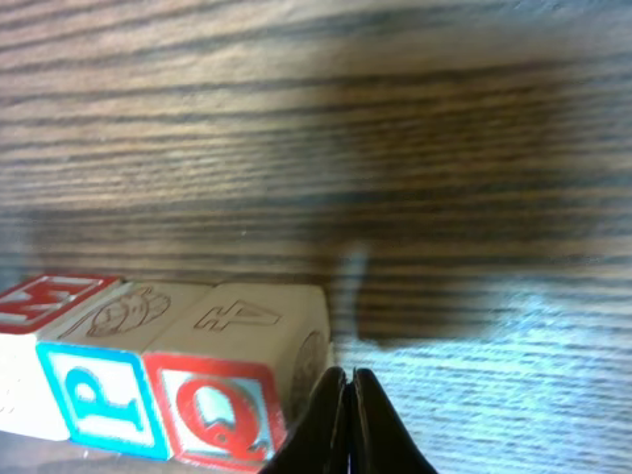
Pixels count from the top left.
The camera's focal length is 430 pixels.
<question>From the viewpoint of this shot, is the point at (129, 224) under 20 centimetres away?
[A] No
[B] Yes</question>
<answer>[B] Yes</answer>
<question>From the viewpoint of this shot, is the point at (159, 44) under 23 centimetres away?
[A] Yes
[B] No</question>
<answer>[A] Yes</answer>
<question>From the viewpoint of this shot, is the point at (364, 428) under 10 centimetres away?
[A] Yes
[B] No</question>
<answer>[A] Yes</answer>
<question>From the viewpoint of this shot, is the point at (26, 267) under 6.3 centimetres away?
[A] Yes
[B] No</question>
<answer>[B] No</answer>
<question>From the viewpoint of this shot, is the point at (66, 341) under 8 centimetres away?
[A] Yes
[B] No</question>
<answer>[B] No</answer>
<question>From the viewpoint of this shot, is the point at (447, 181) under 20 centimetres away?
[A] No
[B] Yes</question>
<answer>[B] Yes</answer>
